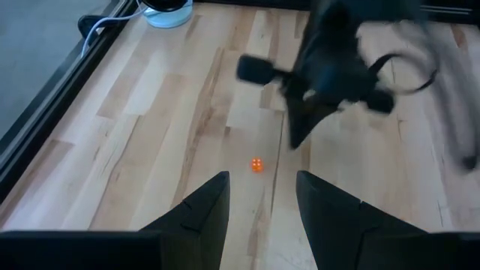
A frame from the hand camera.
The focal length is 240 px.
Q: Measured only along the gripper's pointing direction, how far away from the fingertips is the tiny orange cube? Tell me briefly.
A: Approx. 21.4 centimetres.
